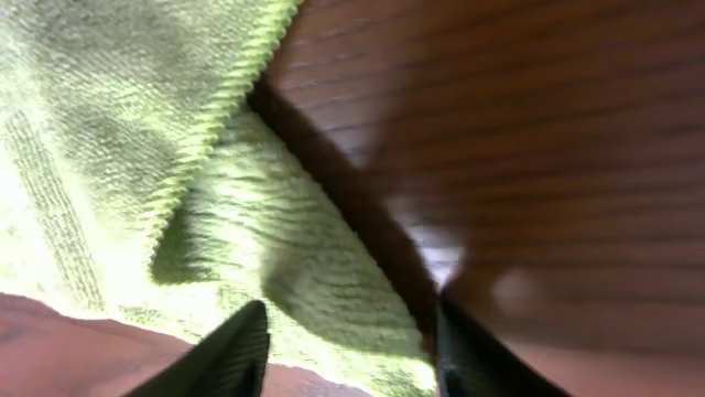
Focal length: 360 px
What's the difference between how far the spot at pixel x=66, y=350 is and how far the spot at pixel x=75, y=227 is from the camera? -> About 0.05 metres.
Find the depth of the spot at pixel x=21, y=280. -> About 0.14 metres.
How far do you reckon the spot at pixel x=524, y=310 is from the spot at pixel x=507, y=98? -> About 0.05 metres.
What is the distance between the camera and the spot at pixel x=524, y=310? -> About 0.09 metres.
Estimate the real-world distance between the spot at pixel x=21, y=280 and the spot at pixel x=75, y=227. -> About 0.05 metres.
The spot at pixel x=444, y=72 is how far from the camera? -> About 0.07 metres.
